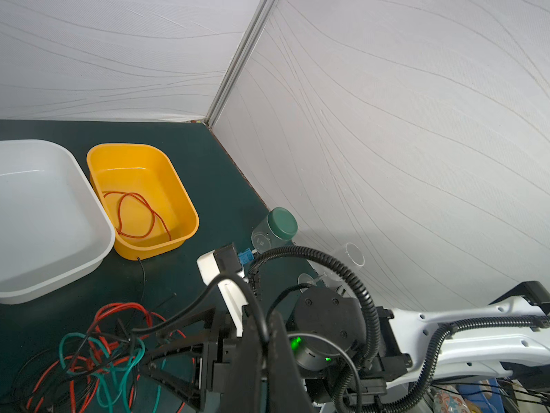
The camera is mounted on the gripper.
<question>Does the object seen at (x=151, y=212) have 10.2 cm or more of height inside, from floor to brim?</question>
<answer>no</answer>
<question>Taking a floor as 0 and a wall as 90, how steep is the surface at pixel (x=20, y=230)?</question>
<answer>1 deg</answer>
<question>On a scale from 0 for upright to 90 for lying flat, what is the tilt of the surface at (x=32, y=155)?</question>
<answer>10 deg</answer>
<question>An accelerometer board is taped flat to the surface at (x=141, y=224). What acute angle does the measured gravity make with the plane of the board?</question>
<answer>89 deg</answer>
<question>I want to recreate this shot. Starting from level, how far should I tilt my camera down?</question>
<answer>35 deg</answer>
